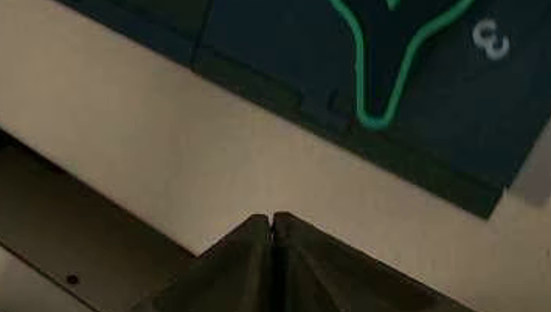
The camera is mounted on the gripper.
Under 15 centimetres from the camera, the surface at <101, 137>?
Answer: Nope
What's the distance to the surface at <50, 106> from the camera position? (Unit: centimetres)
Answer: Depth: 34.3 centimetres.
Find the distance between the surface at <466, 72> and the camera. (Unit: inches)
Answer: 7.0 inches or so.
